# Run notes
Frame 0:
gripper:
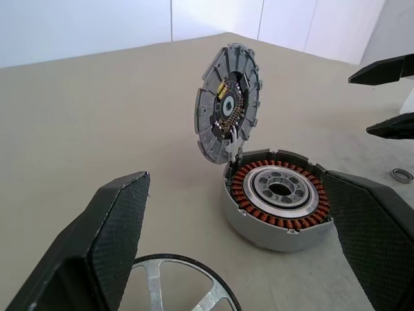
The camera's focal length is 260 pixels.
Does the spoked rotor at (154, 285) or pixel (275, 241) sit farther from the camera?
pixel (275, 241)
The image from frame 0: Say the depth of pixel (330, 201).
roughly 9.5 centimeters
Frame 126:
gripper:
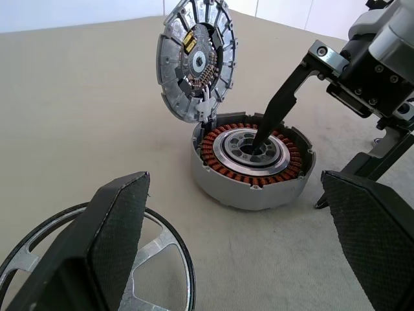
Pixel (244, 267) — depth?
roughly 13.9 centimeters
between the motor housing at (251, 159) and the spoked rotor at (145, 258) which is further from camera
the motor housing
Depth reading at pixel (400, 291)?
roughly 6.0 centimeters
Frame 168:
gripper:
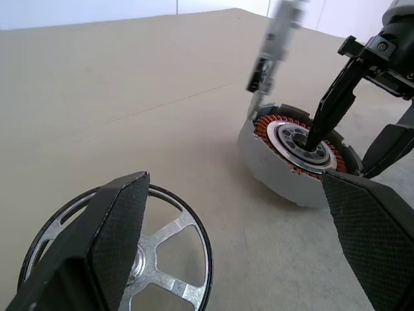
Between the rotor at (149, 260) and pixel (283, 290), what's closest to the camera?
the rotor at (149, 260)
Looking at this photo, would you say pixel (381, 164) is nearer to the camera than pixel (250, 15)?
yes
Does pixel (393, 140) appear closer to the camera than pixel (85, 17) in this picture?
yes
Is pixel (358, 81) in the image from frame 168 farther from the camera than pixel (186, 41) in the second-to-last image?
yes
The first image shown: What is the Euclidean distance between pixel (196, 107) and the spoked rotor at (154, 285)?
roughly 9.0 centimeters
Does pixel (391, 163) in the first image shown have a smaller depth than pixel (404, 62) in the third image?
no
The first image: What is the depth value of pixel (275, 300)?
roughly 15.0 centimeters
